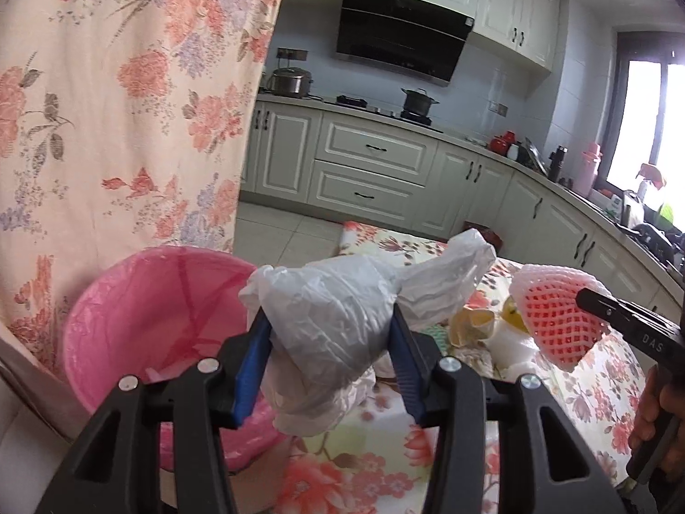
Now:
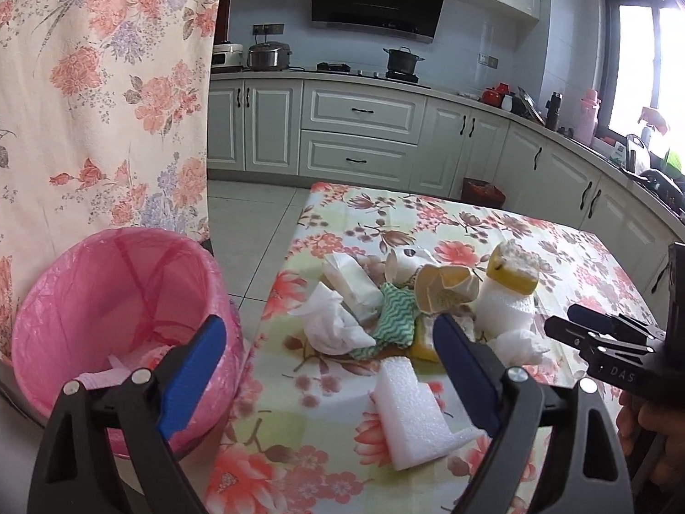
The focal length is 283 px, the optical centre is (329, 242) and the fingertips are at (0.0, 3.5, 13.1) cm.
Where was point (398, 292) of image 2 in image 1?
[435, 328]
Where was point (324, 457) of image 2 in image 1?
[382, 461]
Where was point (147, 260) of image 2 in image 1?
[206, 282]
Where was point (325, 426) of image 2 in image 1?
[381, 436]
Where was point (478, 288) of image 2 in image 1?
[493, 327]
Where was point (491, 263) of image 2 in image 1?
[505, 308]
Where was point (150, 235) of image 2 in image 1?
[217, 259]
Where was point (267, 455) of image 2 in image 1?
[335, 462]
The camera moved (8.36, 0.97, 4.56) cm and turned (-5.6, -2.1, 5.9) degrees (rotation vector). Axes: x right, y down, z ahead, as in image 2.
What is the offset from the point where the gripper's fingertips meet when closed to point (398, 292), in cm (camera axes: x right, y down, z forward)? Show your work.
In image 1: (435, 328)
Lens distortion: too large to triangulate
Estimated depth ≈ 28.9 cm
Right of the camera ≈ 7.3 cm
Down from the camera ≈ 5.3 cm
Offset = (right, down, depth) - fingertips = (7.3, 5.3, 28.9) - (0.0, 3.5, 13.1) = (7.3, 1.8, 15.8) cm
If I closed now, would that point be between the fingertips? no
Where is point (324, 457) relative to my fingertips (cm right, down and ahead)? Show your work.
In image 1: (382, 461)
Lens distortion: too large to triangulate
Estimated depth ≈ 18.0 cm
Right of the camera ≈ -0.4 cm
Down from the camera ≈ 17.3 cm
Offset = (right, down, depth) - fingertips = (-0.4, 17.3, 18.0) - (0.0, 3.5, 13.1) = (-0.4, 13.8, 4.9) cm
If I closed now, would that point be between the fingertips? no
